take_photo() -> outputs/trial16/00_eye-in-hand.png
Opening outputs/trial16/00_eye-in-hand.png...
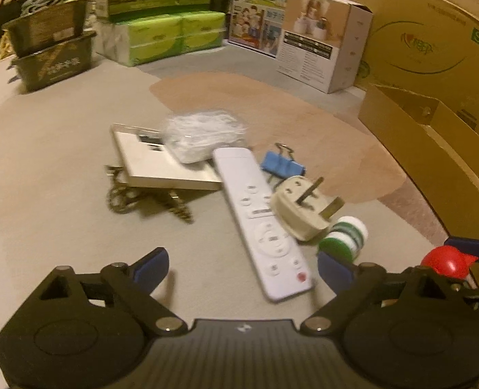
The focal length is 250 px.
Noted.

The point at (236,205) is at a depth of 19.9 centimetres.
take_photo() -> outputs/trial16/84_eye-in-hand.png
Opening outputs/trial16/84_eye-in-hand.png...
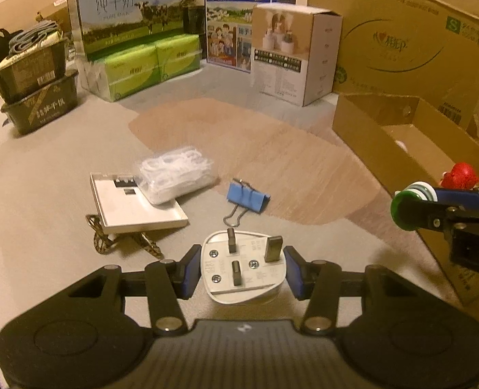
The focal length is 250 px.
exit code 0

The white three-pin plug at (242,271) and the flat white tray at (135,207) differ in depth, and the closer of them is the white three-pin plug.
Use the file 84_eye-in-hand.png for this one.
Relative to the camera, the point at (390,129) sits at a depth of 39.9 centimetres.
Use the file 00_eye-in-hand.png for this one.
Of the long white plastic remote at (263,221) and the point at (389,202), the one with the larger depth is the point at (389,202).
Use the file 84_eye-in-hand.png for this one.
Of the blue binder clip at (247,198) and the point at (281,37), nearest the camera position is the blue binder clip at (247,198).
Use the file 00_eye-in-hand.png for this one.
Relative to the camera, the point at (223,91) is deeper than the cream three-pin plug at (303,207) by 18.9 centimetres.
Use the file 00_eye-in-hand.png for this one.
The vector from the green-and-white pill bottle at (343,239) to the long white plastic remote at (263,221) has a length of 6.2 centimetres.
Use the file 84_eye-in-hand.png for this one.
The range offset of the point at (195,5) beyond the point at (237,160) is 24.7 centimetres.
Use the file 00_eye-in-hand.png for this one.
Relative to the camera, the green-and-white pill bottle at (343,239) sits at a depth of 17.2 centimetres.
